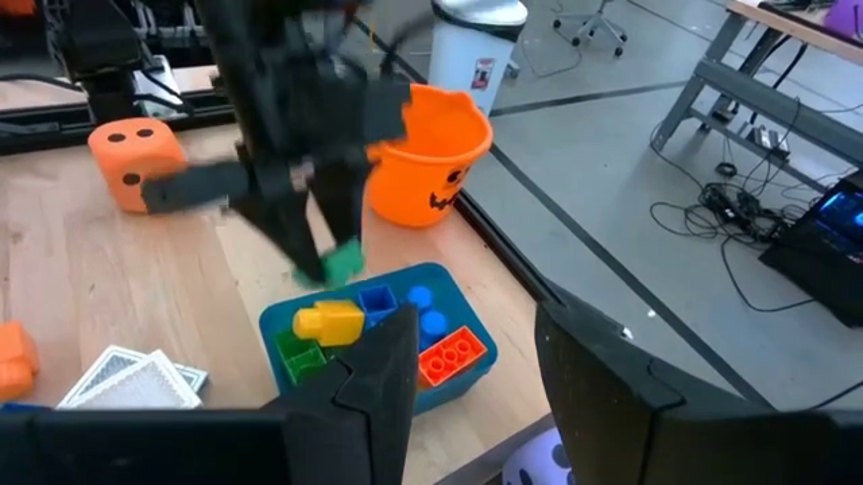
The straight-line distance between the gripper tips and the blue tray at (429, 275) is 34.1 centimetres.
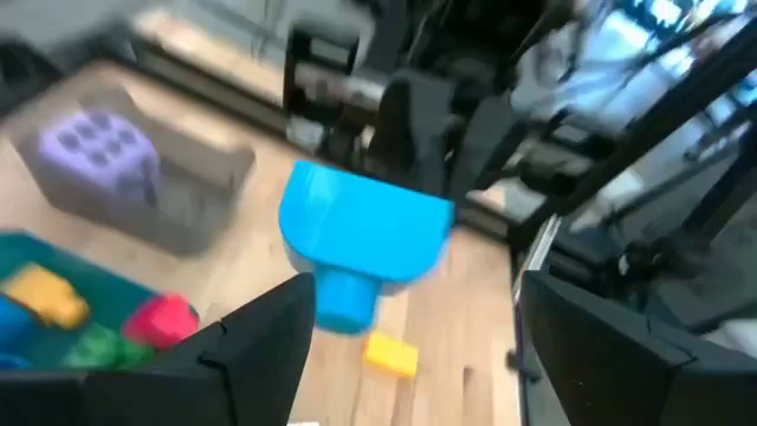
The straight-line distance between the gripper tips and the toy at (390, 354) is 37.3 centimetres.
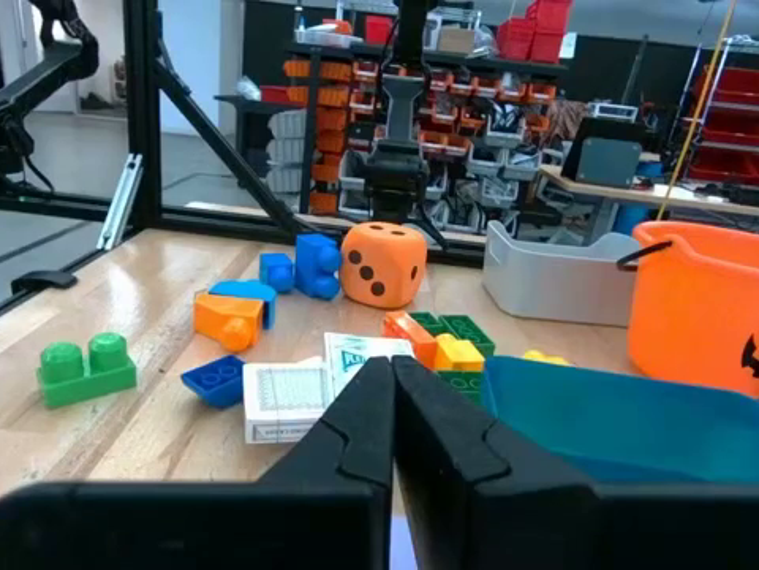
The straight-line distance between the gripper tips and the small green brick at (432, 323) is 39.8 centimetres.
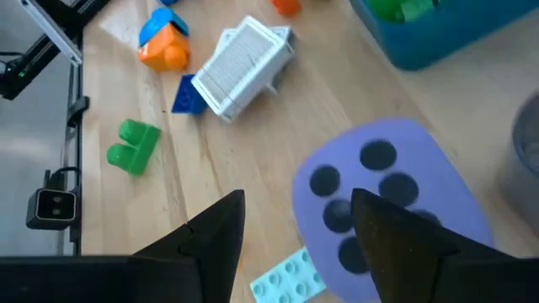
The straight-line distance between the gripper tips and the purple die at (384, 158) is 5.0 centimetres.
